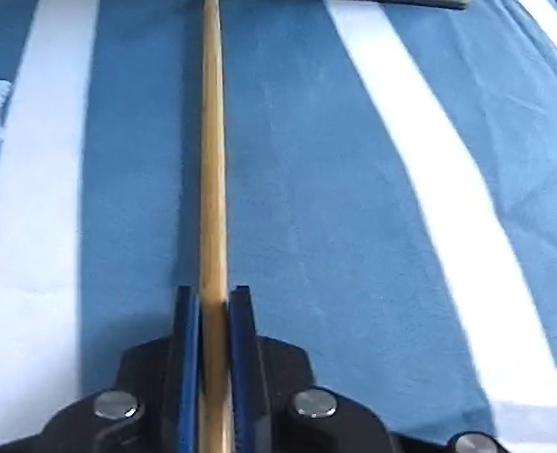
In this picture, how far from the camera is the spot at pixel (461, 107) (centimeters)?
19.5 cm
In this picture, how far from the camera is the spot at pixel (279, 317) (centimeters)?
13.4 cm
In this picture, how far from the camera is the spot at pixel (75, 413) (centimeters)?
7.5 cm
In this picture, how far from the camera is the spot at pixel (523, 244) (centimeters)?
16.0 cm
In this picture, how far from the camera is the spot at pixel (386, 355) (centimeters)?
13.2 cm
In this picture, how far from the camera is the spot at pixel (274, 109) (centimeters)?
17.7 cm
